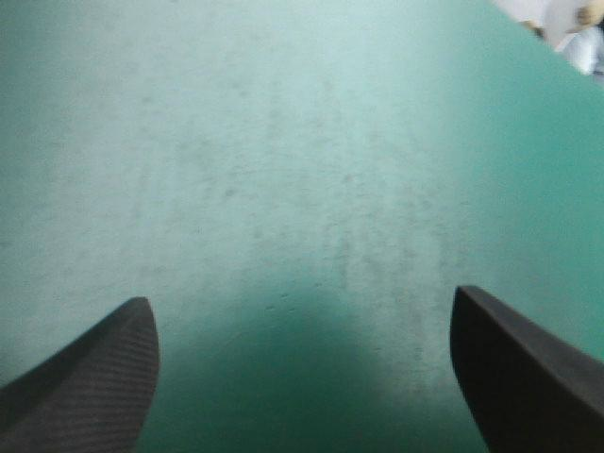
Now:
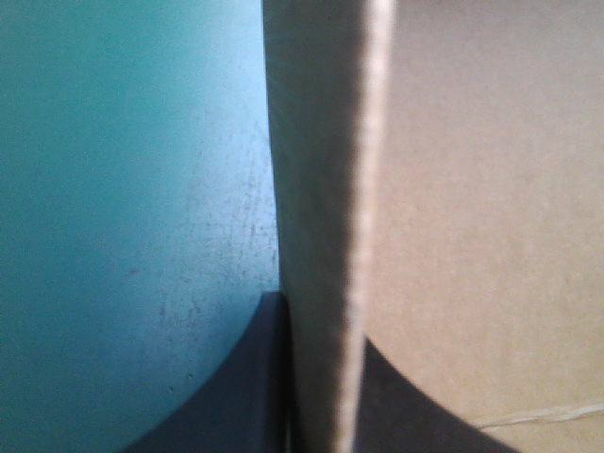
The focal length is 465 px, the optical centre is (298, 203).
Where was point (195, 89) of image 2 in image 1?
[261, 27]
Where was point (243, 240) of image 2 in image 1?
[315, 178]
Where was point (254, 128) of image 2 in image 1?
[311, 77]
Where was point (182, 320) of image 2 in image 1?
[278, 244]
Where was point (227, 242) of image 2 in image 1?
[304, 178]
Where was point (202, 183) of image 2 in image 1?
[277, 119]
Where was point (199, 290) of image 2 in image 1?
[288, 218]
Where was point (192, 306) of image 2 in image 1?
[284, 232]
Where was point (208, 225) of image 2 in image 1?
[287, 159]
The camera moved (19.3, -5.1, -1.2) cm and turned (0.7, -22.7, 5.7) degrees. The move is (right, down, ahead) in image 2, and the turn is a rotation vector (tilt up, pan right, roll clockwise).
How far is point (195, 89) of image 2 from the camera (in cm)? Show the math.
In image 1: (261, 27)
Lens distortion: small
With the camera's turn undone = (261, 27) rotated by (-0.7, 22.7, -5.7) degrees = (432, 22)
Parallax in x = 432 − 195 = 237 px
Pixels from centre = 432 − 298 = 134 px
Depth = (focal length × move right − pixels from centre × move ahead) ÷ parallax = (465 × 19.3 − 134 × (-1.2)) ÷ 237 = (8974.5 − (-160.8)) ÷ 237 = 9135.3 ÷ 237 = 38.5 cm
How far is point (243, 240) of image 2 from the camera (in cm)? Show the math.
In image 1: (315, 178)
Lens distortion: small
With the camera's turn undone = (315, 178) rotated by (-0.7, 22.7, -5.7) degrees = (510, 170)
Parallax in x = 510 − 243 = 267 px
Pixels from centre = 510 − 298 = 212 px
Depth = (focal length × move right − pixels from centre × move ahead) ÷ parallax = (465 × 19.3 − 212 × (-1.2)) ÷ 267 = (8974.5 − (-254.4)) ÷ 267 = 9228.9 ÷ 267 = 34.6 cm
